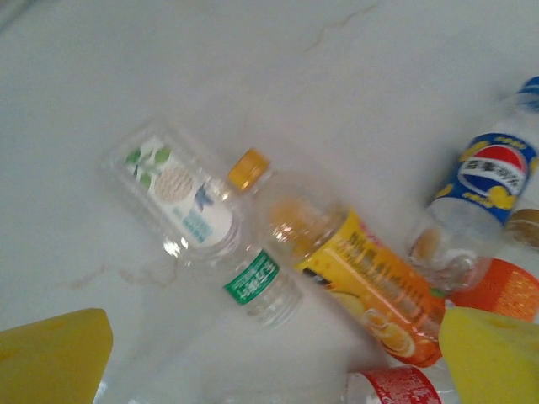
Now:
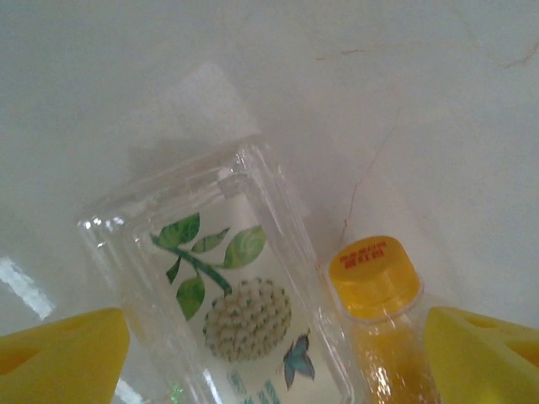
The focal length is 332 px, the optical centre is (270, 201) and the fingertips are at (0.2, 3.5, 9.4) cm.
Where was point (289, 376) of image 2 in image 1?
[200, 206]
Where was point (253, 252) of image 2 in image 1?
[165, 157]
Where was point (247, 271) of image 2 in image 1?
[165, 165]
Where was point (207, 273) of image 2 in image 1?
[149, 169]
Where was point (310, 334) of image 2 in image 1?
[204, 187]
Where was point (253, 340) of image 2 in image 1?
[178, 193]
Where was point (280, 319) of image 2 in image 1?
[186, 182]
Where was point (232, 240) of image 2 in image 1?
[155, 154]
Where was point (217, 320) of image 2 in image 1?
[159, 187]
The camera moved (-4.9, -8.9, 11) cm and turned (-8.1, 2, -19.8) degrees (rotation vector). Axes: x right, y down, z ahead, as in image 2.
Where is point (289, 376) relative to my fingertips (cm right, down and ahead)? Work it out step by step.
In image 1: (200, 206)
Lens distortion: small
With the camera's turn undone = (200, 206) rotated by (8.1, -2, 19.8) degrees = (198, 133)
Shift in y = 133 − 376 = -243 px
Pixels from centre = 133 − 201 = -68 px
Depth = (focal length × move down − pixels from centre × move ahead) / shift = (332 × (-8.9) − (-68) × 11) / (-243) = (-2954.8 − (-748)) / (-243) = -2206.8 / (-243) = 9.1 cm
Right of the camera = (x − centre x) × depth / focal length = (289 − 270) × 9.1 / 332 = 0.5 cm
Down from the camera = (y − centre y) × depth / focal length = (376 − 201) × 9.1 / 332 = 4.8 cm
Offset = (right, down, depth) − fingertips = (0.5, 4.8, 9.1) − (0.2, 3.5, 9.4) = (0.3, 1.3, -0.3) cm
Is that point where the fingertips would close? maybe
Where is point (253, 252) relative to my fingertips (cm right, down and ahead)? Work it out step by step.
In image 1: (165, 157)
Lens distortion: small
With the camera's turn undone = (165, 157) rotated by (8.1, -2, 19.8) degrees = (179, 71)
Shift in y = 71 − 252 = -181 px
Pixels from centre = 71 − 201 = -130 px
Depth = (focal length × move down − pixels from centre × move ahead) / shift = (332 × (-8.9) − (-130) × 11) / (-181) = (-2954.8 − (-1430)) / (-181) = -1524.8 / (-181) = 8.4 cm
Right of the camera = (x − centre x) × depth / focal length = (253 − 270) × 8.4 / 332 = -0.4 cm
Down from the camera = (y − centre y) × depth / focal length = (252 − 201) × 8.4 / 332 = 1.3 cm
Offset = (right, down, depth) − fingertips = (-0.4, 1.3, 8.4) − (0.2, 3.5, 9.4) = (-0.6, -2.2, -1.0) cm
Is that point where the fingertips would close? no
